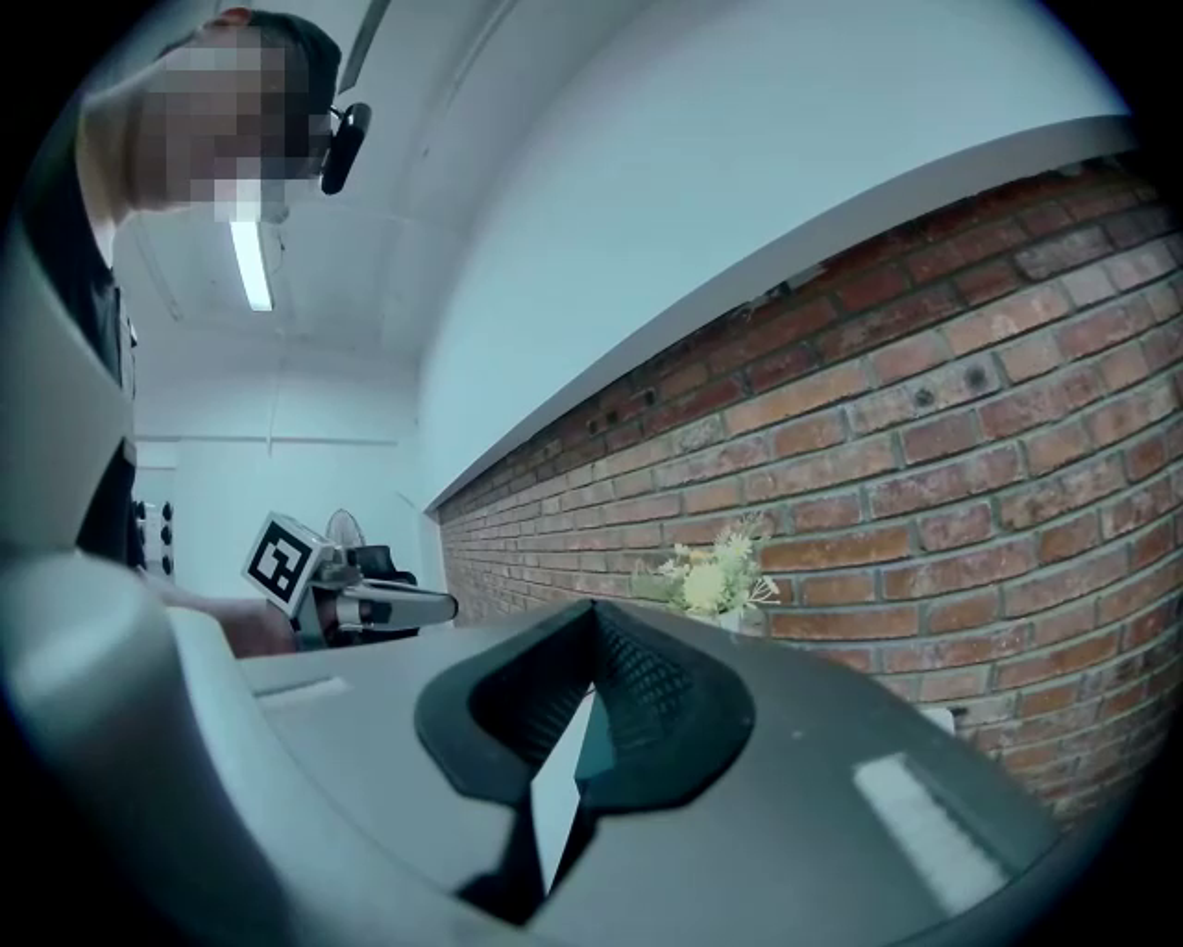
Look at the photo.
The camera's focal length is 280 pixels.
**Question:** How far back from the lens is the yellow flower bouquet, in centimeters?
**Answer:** 32.0 cm

